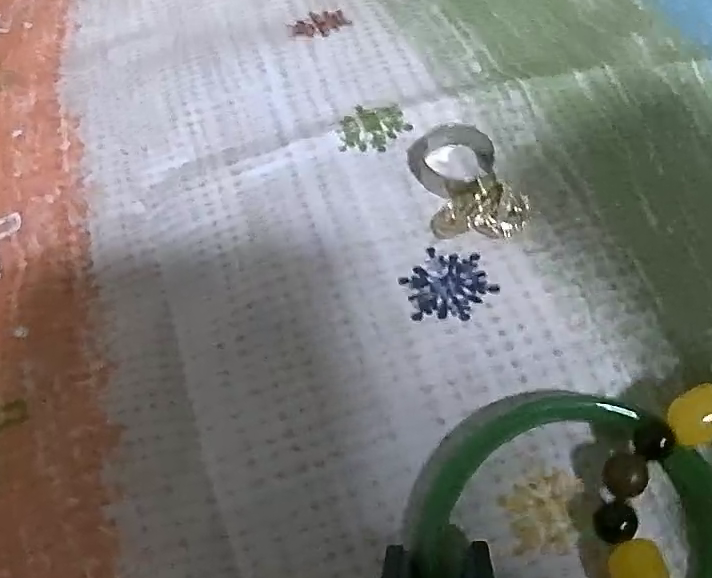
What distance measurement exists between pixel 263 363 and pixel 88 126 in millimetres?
112

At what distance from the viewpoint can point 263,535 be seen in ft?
0.400

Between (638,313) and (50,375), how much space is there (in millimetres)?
152

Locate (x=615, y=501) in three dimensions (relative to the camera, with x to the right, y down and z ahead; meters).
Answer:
(0.056, 0.045, 0.118)

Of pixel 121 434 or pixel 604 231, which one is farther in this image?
pixel 604 231

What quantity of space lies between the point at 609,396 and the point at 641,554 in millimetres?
39

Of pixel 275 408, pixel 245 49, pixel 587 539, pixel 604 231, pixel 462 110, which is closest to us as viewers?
pixel 587 539

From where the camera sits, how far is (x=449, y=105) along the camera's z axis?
0.183 m

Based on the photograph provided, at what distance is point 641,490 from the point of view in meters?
0.116

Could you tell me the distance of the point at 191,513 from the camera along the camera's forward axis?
0.125 metres

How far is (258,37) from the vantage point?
0.679 ft

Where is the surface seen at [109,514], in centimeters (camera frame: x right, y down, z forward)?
(-5.8, 4.8, 12.5)

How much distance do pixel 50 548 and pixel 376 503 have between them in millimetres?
78

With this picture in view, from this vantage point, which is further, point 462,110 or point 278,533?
point 462,110

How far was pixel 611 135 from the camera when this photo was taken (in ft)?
0.575

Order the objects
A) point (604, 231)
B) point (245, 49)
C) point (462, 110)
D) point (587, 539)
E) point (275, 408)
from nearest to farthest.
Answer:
point (587, 539) → point (275, 408) → point (604, 231) → point (462, 110) → point (245, 49)

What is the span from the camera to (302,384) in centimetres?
14.0

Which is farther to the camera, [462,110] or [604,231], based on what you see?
[462,110]

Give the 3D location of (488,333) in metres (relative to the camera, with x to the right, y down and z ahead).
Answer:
(0.031, 0.010, 0.143)

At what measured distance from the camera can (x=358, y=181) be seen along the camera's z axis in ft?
0.555

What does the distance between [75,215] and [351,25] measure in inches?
4.43

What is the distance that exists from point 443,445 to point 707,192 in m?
0.114

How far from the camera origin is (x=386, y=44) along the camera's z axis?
7.89 inches
